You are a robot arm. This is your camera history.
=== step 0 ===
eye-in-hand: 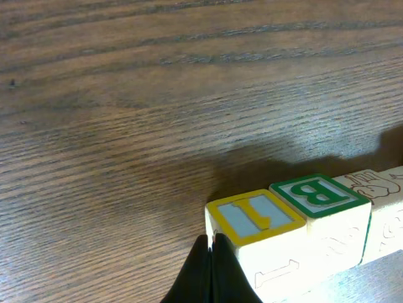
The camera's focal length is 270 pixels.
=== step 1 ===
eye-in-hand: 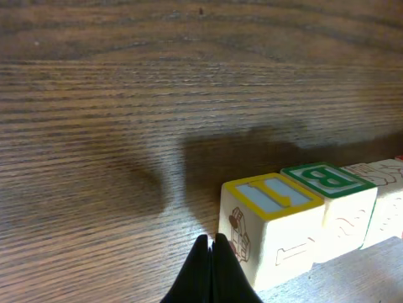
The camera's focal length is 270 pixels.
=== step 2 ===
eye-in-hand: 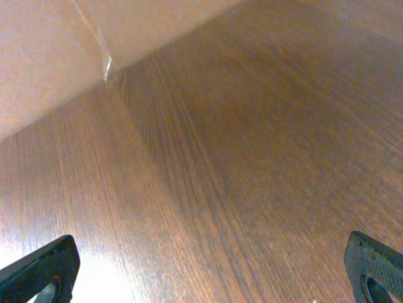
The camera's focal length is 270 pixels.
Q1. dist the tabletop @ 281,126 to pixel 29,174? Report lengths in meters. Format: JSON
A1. {"result_m": 0.31}

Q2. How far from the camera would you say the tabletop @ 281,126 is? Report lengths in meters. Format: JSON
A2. {"result_m": 0.27}

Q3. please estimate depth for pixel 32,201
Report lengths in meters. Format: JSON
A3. {"result_m": 0.31}

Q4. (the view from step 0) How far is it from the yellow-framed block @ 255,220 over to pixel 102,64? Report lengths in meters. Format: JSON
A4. {"result_m": 0.07}

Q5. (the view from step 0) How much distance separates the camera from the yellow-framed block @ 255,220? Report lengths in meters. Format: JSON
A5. {"result_m": 0.10}

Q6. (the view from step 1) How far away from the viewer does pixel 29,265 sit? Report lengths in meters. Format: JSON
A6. {"result_m": 0.09}

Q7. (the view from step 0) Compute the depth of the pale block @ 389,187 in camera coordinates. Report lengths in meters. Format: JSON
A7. {"result_m": 0.12}

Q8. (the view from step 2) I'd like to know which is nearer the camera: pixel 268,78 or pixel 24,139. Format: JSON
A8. {"result": "pixel 268,78"}

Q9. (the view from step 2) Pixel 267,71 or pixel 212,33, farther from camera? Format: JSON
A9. {"result": "pixel 212,33"}

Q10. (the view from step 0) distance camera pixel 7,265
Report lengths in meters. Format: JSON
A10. {"result_m": 0.10}

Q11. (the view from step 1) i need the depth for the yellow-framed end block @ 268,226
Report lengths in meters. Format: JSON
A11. {"result_m": 0.09}

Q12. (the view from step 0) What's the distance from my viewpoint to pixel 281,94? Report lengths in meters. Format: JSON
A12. {"result_m": 0.11}

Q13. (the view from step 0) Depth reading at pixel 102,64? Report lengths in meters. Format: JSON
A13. {"result_m": 0.09}

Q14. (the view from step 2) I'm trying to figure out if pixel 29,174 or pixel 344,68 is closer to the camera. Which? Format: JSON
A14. {"result": "pixel 344,68"}

